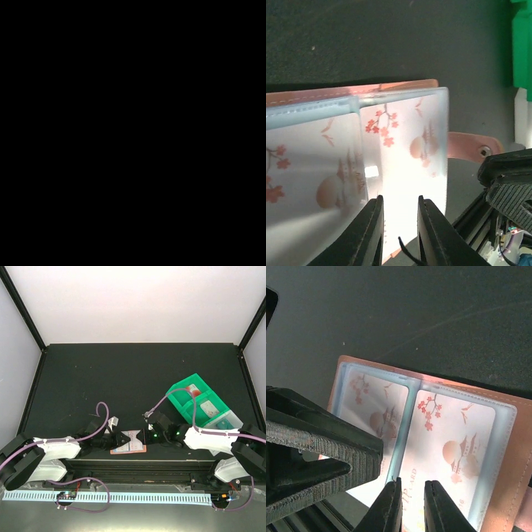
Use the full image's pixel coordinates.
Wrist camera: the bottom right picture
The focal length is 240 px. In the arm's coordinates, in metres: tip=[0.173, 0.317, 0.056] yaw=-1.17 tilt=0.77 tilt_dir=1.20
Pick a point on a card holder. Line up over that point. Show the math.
Card holder: pixel (523, 446)
Spot straight below the gripper: (453, 476)
Gap right in the picture ~ 0.033 m
Gap up in the picture ~ 0.016 m
Picture right, in the arm's axes = (cos(yaw), sin(yaw)) = (cos(-1.17), sin(-1.17)) = (0.390, -0.921)
Picture up, in the arm's axes = (-sin(yaw), cos(yaw)) = (0.921, 0.390)
Move = gap right * picture right + gap up * picture up = 0.033 * (0.390, -0.921) + 0.016 * (0.921, 0.390) = (0.028, -0.024) m
Target = tip + move = (0.173, 0.317) + (0.028, -0.024) = (0.201, 0.293) m
Distance to move = sqrt(0.028**2 + (-0.024)**2) = 0.037 m
Lined up before the move (within 0.02 m)? 0.037 >= 0.02, so no
